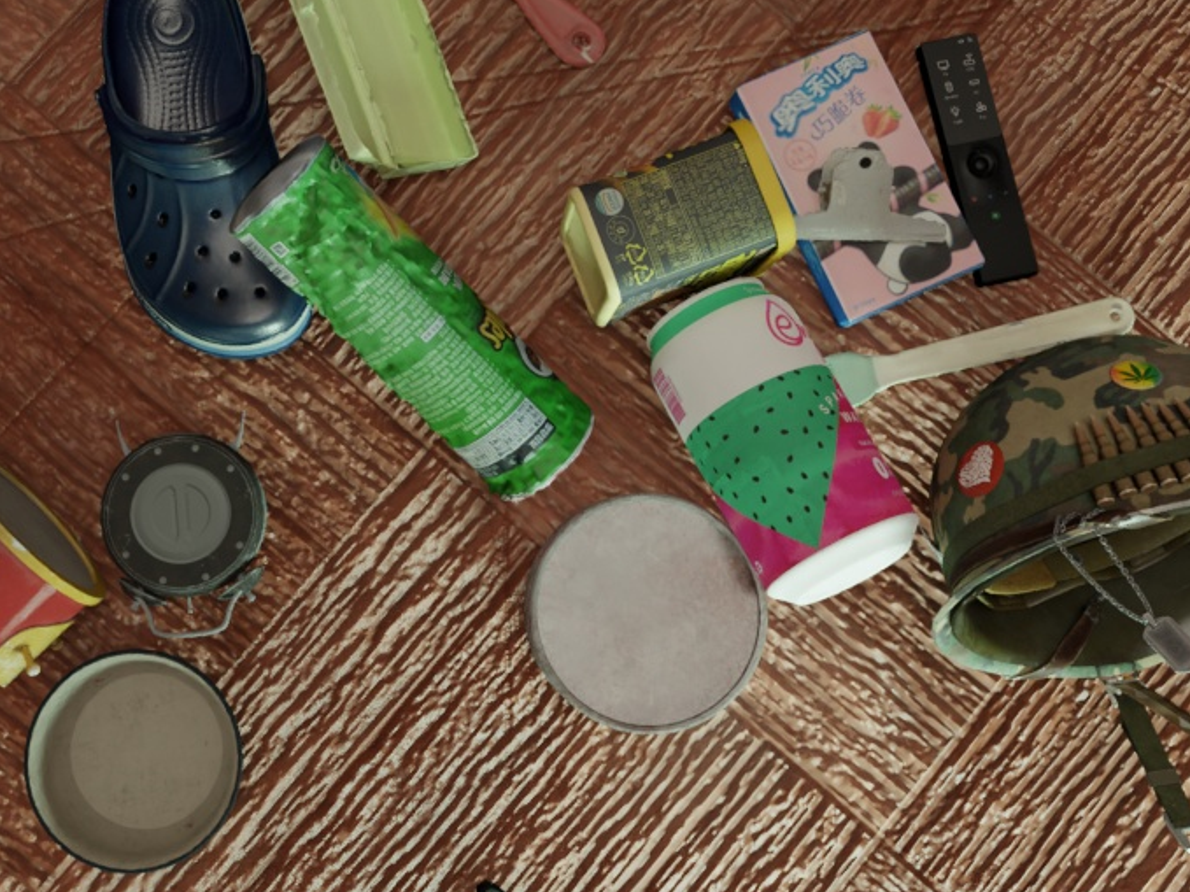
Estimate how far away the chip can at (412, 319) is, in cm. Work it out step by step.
Edge pixels: (267, 174), (563, 471)
Physical span across the line of sight: about 22.6 cm
Span in the image = sqrt((563 - 267)^2 + (471 - 174)^2) = 419 px
Focal length: about 1610 px
Depth = focal length * physical span / span in the image = 1610 * 22.6 / 419 = 86.8 cm
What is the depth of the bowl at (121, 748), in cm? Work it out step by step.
Edge pixels: (133, 650), (133, 872)
Physical span across the line of sight: about 12.1 cm
Span in the image = 872 - 650 = 222 px
Depth = focal length * physical span / span in the image = 1610 * 12.1 / 222 = 87.8 cm
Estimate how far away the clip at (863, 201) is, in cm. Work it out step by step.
Edge pixels: (796, 222), (949, 226)
Physical span across the line of sight: about 8.6 cm
Span in the image = sqrt((949 - 796)^2 + (226 - 222)^2) = 153 px
Depth = focal length * physical span / span in the image = 1610 * 8.6 / 153 = 90.5 cm
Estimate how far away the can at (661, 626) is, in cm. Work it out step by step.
Edge pixels: (525, 613), (765, 613)
Physical span across the line of sight: about 13.4 cm
Span in the image = 765 - 525 = 240 px
Depth = focal length * physical span / span in the image = 1610 * 13.4 / 240 = 89.9 cm
